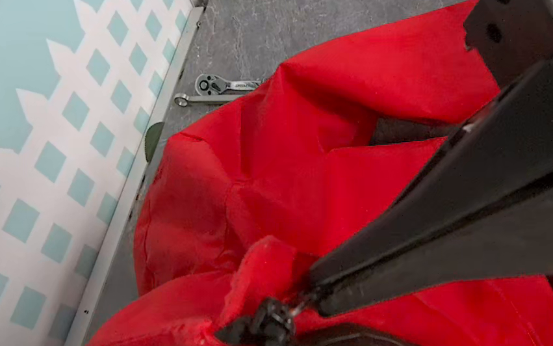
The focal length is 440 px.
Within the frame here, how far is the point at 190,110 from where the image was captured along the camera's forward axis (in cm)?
54.9

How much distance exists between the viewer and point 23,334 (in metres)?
0.417

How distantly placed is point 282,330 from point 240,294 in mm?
12

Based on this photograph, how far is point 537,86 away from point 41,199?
1.455 ft

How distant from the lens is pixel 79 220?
47.7 cm

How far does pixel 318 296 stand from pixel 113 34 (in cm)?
49.3

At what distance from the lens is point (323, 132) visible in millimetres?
391

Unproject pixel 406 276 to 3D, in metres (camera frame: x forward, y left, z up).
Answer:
(0.107, -0.032, -0.023)

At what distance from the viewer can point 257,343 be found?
0.312 ft

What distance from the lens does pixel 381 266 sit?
0.361 feet

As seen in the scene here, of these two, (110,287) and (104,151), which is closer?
(110,287)

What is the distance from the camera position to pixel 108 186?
0.520 metres

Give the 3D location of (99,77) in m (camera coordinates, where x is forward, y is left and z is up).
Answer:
(0.500, 0.203, 0.105)

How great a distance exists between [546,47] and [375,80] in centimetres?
27.9

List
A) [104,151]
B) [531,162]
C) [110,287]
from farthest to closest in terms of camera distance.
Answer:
[104,151], [110,287], [531,162]

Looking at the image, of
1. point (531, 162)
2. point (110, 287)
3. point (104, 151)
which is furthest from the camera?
point (104, 151)

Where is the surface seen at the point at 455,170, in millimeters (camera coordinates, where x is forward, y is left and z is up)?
(101, -42, 1)

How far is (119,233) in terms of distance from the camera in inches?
19.97

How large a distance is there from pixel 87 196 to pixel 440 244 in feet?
1.503

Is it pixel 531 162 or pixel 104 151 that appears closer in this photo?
pixel 531 162

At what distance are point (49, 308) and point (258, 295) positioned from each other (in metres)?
0.416

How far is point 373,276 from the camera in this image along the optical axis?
11.0 centimetres
